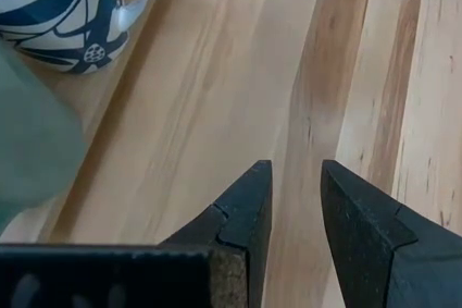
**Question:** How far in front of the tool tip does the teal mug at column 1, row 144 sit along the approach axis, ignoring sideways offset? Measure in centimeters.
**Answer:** Around 3.7 cm forward.

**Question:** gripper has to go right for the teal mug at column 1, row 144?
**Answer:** No.

